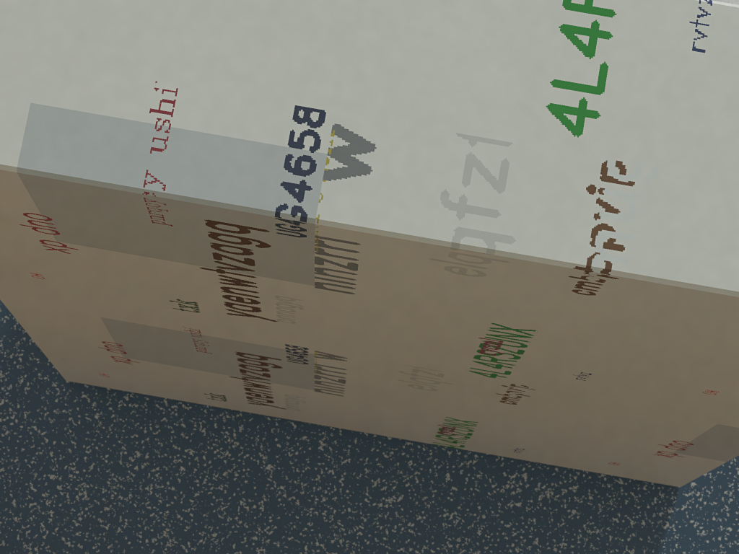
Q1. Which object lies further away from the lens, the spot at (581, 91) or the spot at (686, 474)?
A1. spot at (686, 474)

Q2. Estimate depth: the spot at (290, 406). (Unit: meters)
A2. 0.624

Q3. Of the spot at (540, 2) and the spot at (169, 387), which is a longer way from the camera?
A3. spot at (169, 387)

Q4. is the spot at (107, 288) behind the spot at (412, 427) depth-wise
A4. no

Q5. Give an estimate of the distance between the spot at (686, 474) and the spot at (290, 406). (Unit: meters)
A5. 0.119

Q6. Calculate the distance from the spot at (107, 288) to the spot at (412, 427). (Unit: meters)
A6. 0.169

